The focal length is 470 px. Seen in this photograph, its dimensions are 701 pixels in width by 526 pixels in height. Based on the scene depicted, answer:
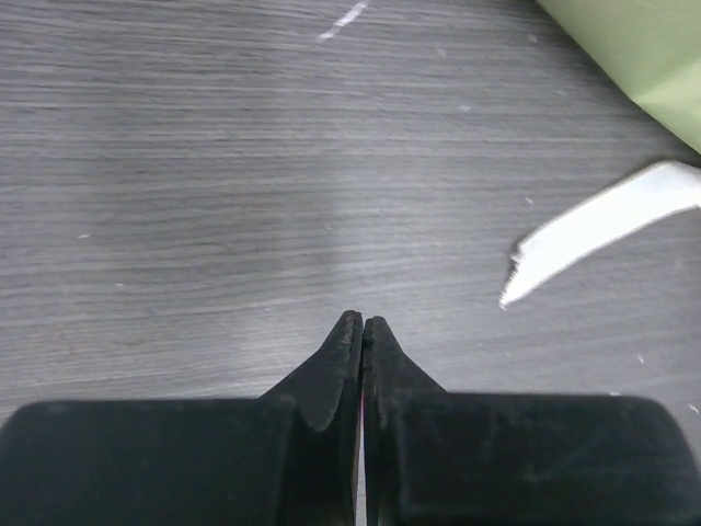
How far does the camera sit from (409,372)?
0.094 meters

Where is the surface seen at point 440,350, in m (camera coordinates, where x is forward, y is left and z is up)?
(0.226, -0.044, -0.042)

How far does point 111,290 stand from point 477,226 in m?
0.156

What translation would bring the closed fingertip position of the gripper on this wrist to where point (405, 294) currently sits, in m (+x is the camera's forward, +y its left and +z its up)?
(0.065, -0.022, 0.005)

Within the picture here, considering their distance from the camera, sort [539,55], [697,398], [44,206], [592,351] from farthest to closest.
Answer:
[697,398] → [592,351] → [539,55] → [44,206]

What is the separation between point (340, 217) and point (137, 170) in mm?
79

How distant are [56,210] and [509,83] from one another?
0.615 feet

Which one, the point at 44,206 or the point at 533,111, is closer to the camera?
the point at 44,206

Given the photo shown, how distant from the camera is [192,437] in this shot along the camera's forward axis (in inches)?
1.29

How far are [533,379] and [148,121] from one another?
0.706ft

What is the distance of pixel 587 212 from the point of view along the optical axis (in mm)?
226

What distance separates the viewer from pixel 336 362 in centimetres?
10.0

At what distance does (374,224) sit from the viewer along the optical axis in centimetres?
20.3

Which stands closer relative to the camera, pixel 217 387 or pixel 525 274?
pixel 217 387

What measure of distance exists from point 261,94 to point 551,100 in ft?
0.418

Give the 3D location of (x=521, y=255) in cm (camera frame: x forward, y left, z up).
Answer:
(22.4, -8.2, 0.3)

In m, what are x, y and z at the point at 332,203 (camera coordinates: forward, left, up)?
(0.197, 0.007, 0.025)

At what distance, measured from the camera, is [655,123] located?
22.4 centimetres

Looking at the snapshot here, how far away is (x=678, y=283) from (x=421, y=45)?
0.629ft

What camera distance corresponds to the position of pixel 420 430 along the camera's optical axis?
1.29 inches

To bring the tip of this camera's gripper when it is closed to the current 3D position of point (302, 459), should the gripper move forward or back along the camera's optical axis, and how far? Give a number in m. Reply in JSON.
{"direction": "back", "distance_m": 0.103}

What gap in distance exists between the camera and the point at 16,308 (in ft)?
0.590

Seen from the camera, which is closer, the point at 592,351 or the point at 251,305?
the point at 251,305

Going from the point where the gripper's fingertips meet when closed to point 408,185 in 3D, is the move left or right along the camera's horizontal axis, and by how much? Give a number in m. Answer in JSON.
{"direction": "right", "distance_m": 0.022}

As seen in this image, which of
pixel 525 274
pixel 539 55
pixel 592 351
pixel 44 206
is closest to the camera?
pixel 44 206

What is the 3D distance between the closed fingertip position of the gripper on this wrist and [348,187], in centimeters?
6.9

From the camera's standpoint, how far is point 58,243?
178 mm
